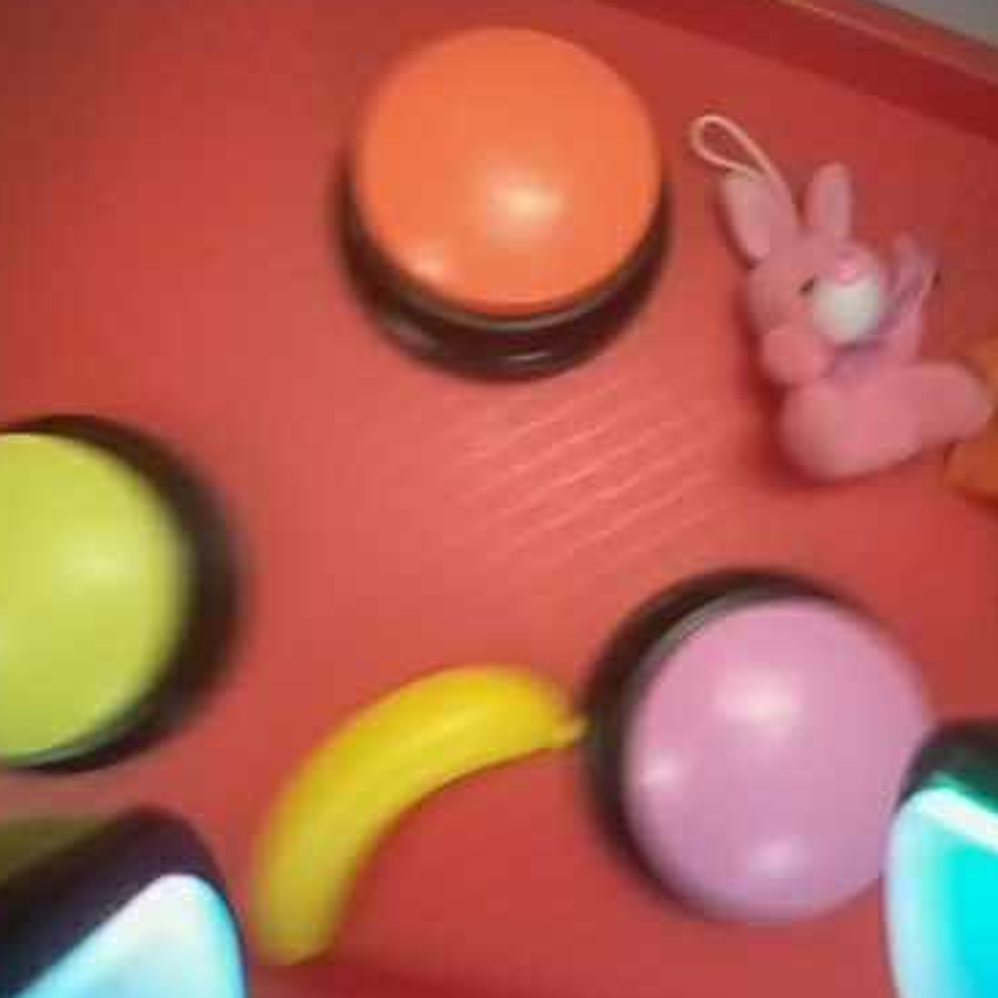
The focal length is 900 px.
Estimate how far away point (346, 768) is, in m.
0.210
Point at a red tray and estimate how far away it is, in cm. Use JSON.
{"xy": [47, 197], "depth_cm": 22.9}
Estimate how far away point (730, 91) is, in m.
0.253
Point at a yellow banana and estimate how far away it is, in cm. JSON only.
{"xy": [458, 721], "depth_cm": 21.3}
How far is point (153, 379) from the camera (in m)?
0.229
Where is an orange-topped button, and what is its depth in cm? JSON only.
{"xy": [504, 156], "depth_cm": 21.0}
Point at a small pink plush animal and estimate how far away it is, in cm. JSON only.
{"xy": [838, 327], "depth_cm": 21.3}
